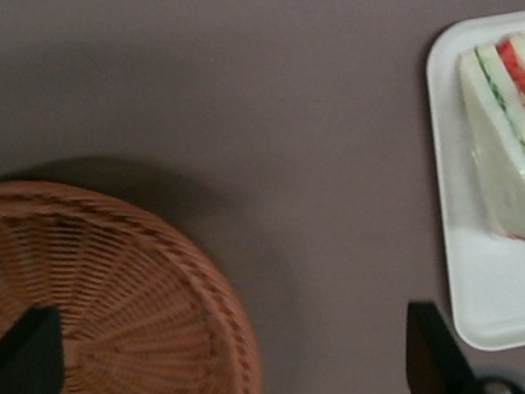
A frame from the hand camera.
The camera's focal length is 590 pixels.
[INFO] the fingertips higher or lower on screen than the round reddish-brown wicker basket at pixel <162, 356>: higher
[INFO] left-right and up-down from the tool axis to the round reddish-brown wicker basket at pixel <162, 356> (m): 0.102 left and 0.178 down
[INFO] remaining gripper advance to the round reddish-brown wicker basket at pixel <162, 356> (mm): 260
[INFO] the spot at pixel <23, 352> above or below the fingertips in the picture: below
